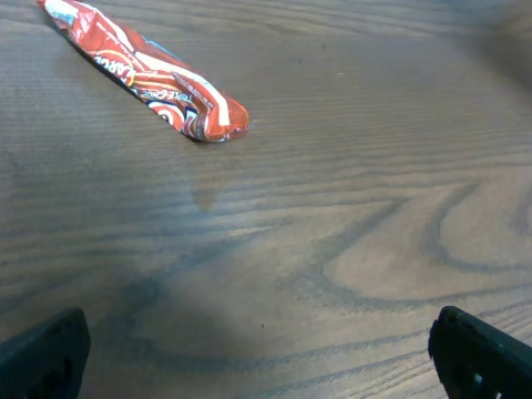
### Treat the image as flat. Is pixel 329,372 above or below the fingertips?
below

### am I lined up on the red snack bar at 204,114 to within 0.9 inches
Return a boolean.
false

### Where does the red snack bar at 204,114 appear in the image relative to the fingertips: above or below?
above

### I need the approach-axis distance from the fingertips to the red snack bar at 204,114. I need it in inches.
5.8

